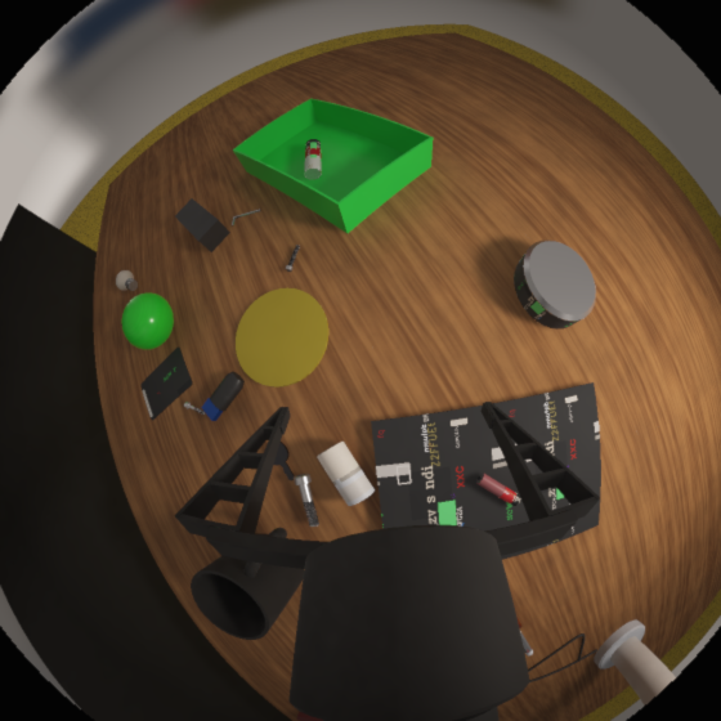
* **distance from camera to the mug seen at 236,603:** 17 centimeters
* **estimated 3D distance, the coaster seen at 282,337 to the battery seen at 345,474:** 14 centimeters
* **the coaster seen at 282,337 depth value:** 26 centimeters
* **straight-line distance the bolt seen at 307,497 to point 600,367:** 31 centimeters
* **closer to viewer the bolt seen at 307,497 vs point 558,159:** The bolt seen at 307,497
* **farther item, the battery seen at 345,474 vs the plug seen at 223,395:** The plug
* **the key seen at 282,460 depth:** 24 centimeters
